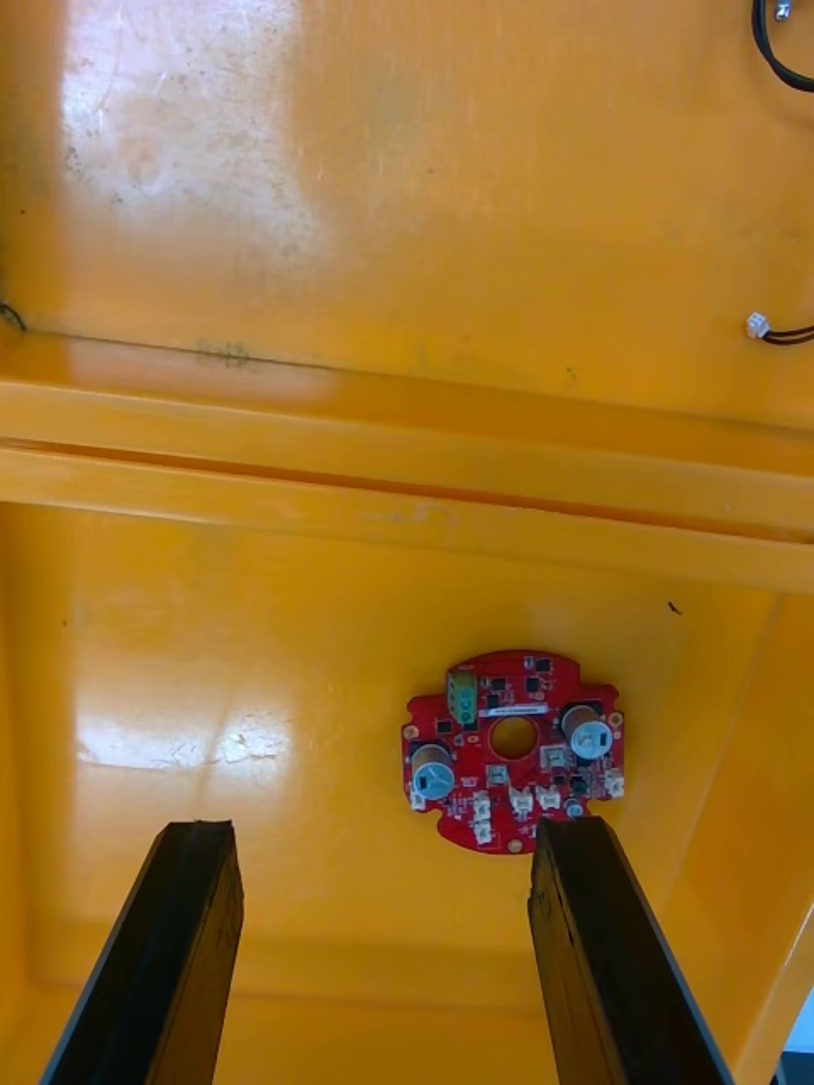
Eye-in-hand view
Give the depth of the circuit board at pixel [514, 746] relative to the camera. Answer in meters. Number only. 0.280
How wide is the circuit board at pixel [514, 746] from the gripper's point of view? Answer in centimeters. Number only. 9.2
